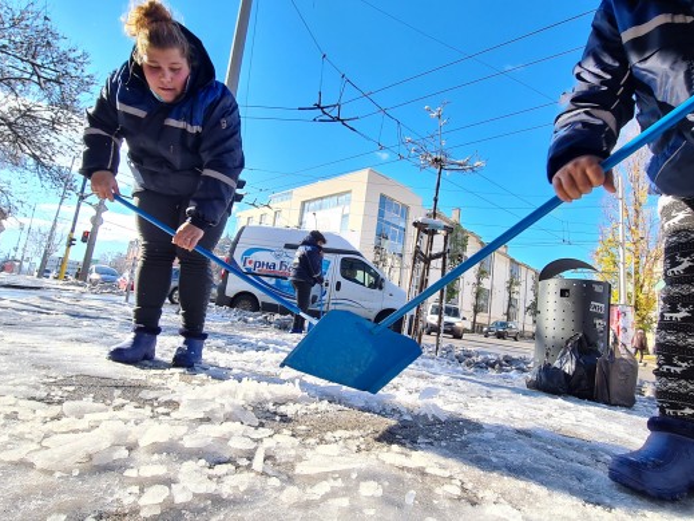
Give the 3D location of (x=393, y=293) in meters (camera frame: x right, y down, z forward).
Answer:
(1.22, 0.86, 10.72)

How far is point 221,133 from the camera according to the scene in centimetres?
203

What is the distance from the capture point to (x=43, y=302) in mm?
5547

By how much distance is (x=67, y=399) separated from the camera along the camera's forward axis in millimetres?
1246

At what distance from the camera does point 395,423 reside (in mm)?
1431

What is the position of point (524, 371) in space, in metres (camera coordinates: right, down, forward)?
(1.96, 1.22, 4.52)

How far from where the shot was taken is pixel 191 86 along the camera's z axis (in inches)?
79.7

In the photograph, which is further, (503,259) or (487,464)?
(503,259)

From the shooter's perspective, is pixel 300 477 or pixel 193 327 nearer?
pixel 300 477

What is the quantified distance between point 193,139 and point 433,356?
395 cm

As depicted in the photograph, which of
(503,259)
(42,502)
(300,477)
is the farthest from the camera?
(503,259)

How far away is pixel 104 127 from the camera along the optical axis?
2072 mm

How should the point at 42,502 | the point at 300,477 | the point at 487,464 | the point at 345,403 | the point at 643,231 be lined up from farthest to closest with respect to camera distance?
the point at 643,231
the point at 345,403
the point at 487,464
the point at 300,477
the point at 42,502

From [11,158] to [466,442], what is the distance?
13.5m

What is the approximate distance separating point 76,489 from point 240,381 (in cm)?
108

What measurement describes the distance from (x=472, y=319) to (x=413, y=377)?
36.6 metres

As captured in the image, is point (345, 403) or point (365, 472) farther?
point (345, 403)

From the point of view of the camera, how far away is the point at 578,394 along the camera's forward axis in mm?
2771

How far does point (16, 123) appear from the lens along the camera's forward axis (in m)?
10.6

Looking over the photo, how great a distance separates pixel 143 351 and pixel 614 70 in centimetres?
220

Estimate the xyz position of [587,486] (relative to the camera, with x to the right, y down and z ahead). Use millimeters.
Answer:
(606, 569, 1026)

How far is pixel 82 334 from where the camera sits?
2.68 meters

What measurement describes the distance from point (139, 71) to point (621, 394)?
3.34 m
